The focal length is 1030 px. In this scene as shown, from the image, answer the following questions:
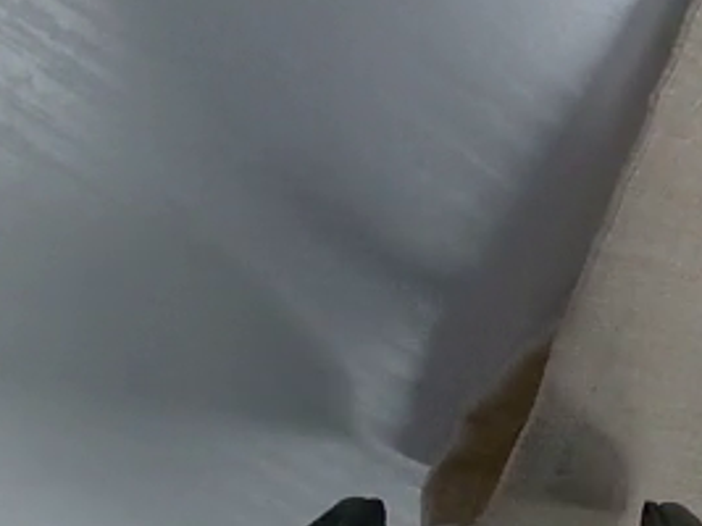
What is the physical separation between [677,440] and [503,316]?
4.0cm

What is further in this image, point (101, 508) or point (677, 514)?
point (101, 508)

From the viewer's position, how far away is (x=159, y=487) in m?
0.16

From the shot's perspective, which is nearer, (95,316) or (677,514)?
(677,514)

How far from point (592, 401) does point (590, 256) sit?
2.5 cm

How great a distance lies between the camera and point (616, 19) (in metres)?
0.14

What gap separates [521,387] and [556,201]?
0.100 feet

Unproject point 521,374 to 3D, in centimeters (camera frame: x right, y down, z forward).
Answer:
(2.6, 1.7, 15.7)

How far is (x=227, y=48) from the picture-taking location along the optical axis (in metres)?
0.14

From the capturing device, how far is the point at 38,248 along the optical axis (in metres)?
0.14

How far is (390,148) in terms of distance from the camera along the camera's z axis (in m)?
0.14

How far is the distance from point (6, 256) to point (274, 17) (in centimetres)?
4.7

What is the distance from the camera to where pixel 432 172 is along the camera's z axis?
143mm

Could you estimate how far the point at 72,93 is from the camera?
0.14m

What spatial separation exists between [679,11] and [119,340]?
88 millimetres

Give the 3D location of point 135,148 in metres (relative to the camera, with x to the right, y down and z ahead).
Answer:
(-0.026, -0.014, 0.139)

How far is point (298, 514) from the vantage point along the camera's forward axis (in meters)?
0.16

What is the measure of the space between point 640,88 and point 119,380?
83 millimetres

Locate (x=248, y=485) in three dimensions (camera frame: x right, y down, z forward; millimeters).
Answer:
(-16, 34, 161)

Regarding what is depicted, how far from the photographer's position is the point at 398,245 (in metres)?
0.15
